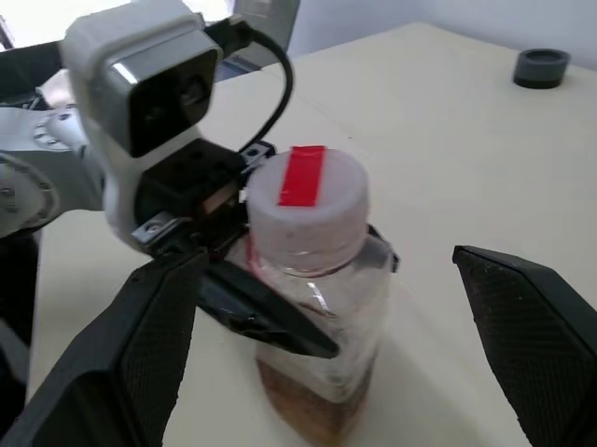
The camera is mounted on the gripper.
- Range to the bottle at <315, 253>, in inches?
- 4in
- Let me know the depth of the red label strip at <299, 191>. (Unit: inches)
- 4in
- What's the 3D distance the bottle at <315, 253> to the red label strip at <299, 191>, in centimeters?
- 2cm
